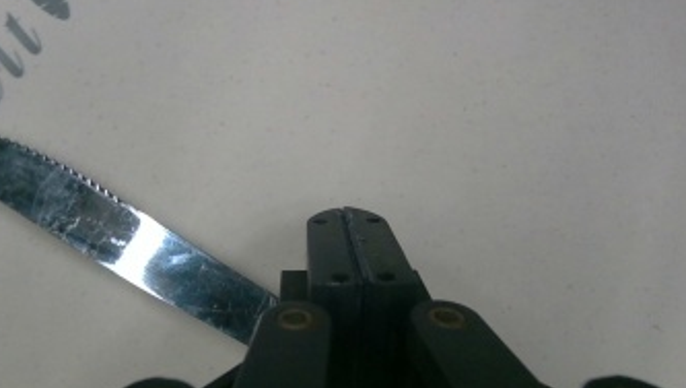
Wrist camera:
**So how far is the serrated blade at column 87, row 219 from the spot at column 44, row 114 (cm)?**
Approximately 3.0 cm

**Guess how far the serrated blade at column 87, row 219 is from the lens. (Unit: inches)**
Approximately 4.0 in

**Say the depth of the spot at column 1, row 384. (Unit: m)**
Approximately 0.090 m

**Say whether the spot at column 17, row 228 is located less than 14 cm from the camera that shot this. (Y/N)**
Y

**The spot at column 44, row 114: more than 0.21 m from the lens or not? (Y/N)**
N

